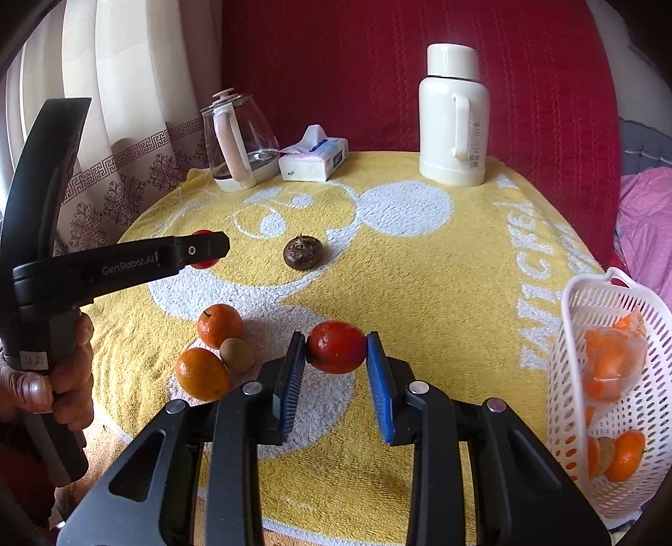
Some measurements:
The surface at (x=258, y=275) appears at a camera distance of 27.0 centimeters.
From the surface at (x=386, y=166) to the surface at (x=149, y=241) it is 45.4 centimeters.
The camera sees the surface at (x=149, y=241) at a depth of 8.9 centimeters.
The distance from the camera to the surface at (x=309, y=83) is 78.8 centimeters.
